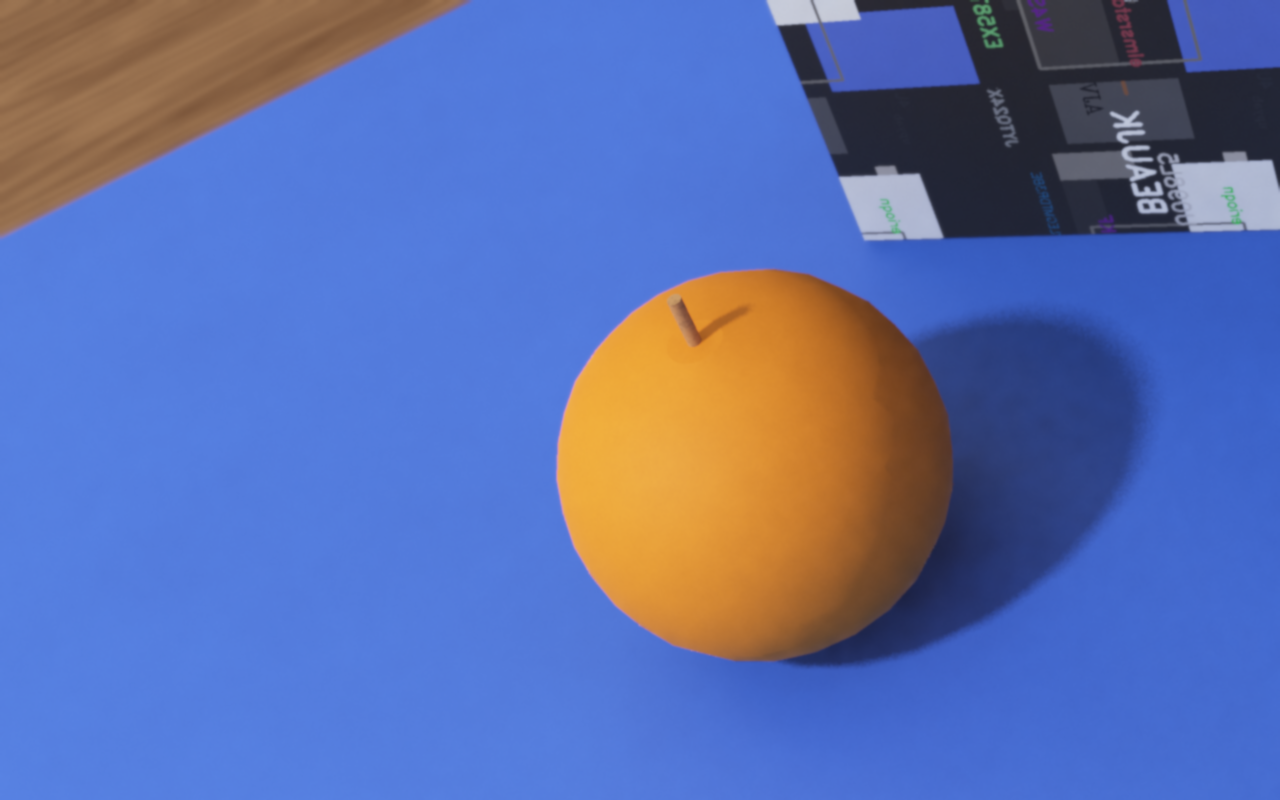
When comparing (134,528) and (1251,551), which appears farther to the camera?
(134,528)

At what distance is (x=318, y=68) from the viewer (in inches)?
73.98

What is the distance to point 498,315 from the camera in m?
0.547

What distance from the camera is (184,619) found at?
51.8cm

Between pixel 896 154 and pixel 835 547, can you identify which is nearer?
pixel 835 547

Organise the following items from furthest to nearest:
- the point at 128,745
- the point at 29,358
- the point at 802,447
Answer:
the point at 29,358
the point at 128,745
the point at 802,447

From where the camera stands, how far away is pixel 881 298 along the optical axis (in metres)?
0.509

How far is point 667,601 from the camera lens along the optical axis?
16.73 inches

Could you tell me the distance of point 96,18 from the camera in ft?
6.689

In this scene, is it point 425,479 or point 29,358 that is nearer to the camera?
point 425,479

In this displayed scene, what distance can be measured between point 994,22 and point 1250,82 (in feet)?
0.153

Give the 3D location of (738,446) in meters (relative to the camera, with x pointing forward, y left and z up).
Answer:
(0.413, -0.016, -0.007)

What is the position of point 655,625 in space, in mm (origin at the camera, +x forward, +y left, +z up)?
(434, -3, -38)

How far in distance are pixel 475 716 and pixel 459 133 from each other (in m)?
0.173

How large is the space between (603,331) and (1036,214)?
9.3 centimetres

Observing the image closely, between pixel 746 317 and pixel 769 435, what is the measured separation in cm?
2.4

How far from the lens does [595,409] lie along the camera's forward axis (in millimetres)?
430

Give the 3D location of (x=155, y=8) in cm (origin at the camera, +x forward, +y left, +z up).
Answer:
(201.7, 38.0, 30.7)

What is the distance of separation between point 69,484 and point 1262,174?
261mm

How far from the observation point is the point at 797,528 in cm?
41.4

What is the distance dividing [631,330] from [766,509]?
4.3 cm

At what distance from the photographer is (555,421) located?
51.9cm

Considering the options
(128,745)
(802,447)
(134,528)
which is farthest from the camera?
(134,528)
